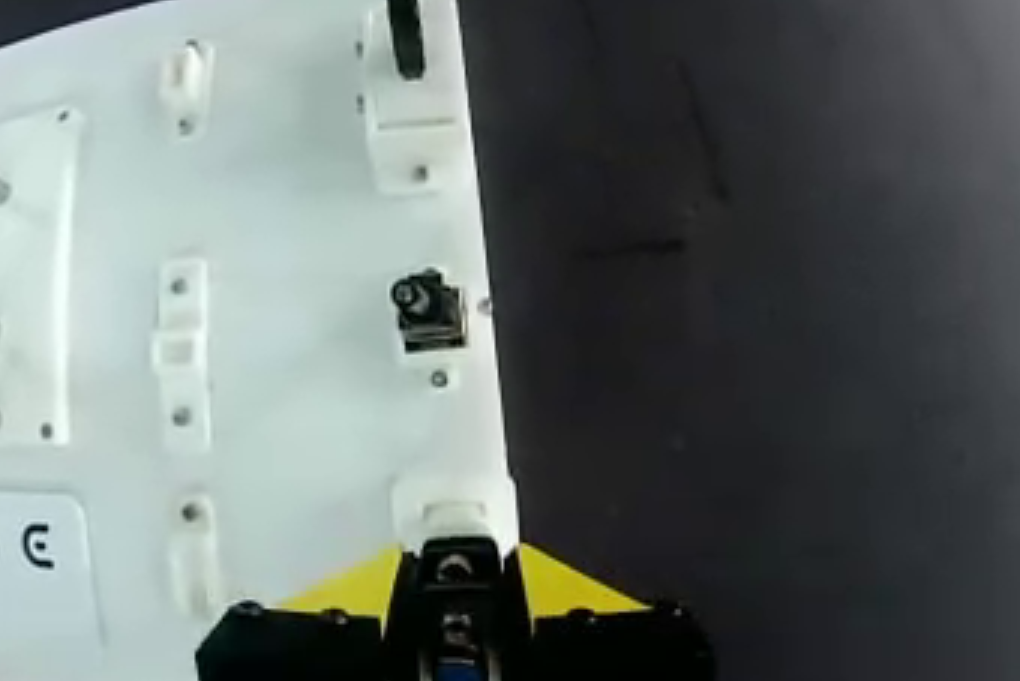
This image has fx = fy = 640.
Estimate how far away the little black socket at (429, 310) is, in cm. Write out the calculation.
Actual size ≈ 2.1 cm
Endpoints: (420, 271), (440, 350)
Size in pixels = √((440 - 420)² + (350 - 271)²) = 81 px
Distance = focal length · actual size / size in pixels = 640 · 2.1 / 81 = 16.6 cm
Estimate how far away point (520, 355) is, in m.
0.19
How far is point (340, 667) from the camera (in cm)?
6.8
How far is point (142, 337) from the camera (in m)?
0.18
